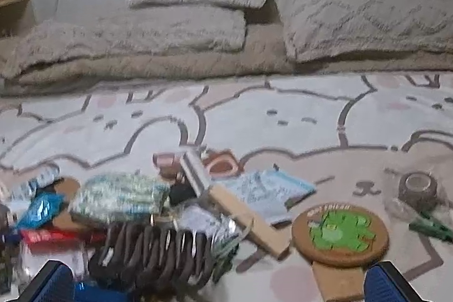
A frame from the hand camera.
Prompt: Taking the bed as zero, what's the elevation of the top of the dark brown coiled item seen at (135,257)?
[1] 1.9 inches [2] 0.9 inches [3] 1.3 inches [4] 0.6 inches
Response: 1

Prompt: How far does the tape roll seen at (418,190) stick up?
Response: 0.8 inches

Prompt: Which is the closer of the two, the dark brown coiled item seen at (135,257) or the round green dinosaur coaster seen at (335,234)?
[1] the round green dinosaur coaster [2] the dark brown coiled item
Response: 2

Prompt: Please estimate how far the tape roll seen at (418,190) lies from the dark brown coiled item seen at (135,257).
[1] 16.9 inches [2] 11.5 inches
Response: 2

